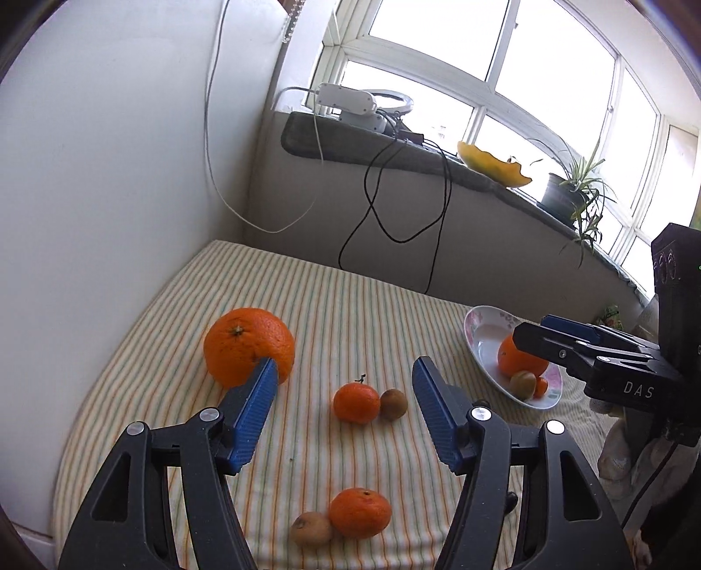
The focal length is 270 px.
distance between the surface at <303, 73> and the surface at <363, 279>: 20.9in.
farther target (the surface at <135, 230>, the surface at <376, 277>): The surface at <376, 277>.
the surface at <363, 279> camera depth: 14.9in.
